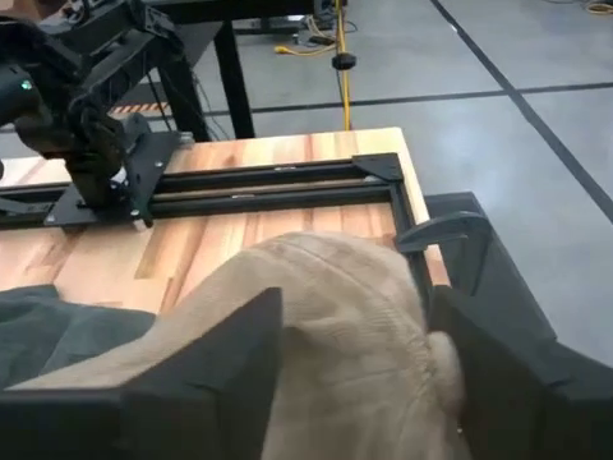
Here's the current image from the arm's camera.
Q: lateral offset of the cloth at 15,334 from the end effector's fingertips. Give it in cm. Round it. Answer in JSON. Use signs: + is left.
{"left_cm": 25}

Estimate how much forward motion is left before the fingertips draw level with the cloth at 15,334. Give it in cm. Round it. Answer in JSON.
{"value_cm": 18}

